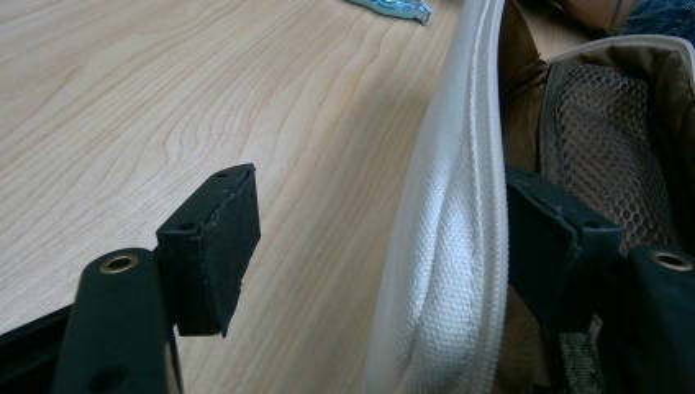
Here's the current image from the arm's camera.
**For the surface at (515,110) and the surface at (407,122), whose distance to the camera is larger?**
The surface at (407,122)

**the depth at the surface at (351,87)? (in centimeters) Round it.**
24 centimetres

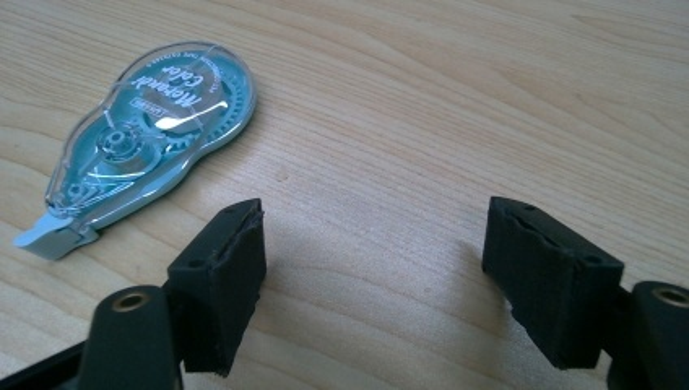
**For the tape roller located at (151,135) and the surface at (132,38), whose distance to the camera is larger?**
The surface at (132,38)

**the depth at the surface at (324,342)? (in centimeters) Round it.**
10 centimetres

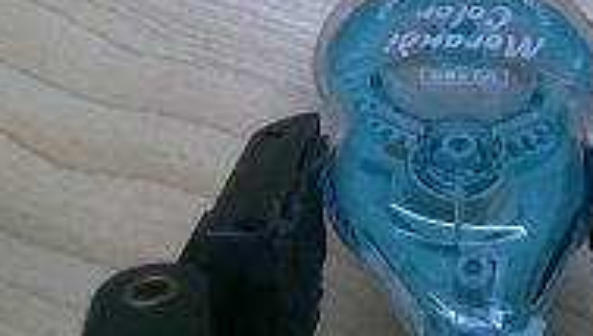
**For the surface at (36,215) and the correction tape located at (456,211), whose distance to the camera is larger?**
The surface at (36,215)

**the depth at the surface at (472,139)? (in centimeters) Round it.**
9 centimetres

